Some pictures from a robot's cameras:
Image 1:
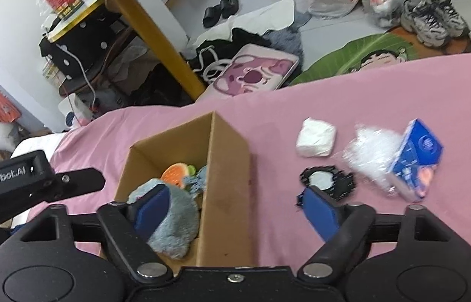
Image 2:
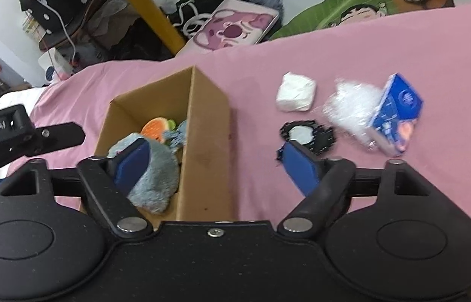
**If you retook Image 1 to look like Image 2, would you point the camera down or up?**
down

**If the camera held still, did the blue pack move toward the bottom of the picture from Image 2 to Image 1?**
yes

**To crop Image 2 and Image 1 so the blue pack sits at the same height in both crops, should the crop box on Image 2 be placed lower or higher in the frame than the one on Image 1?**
higher

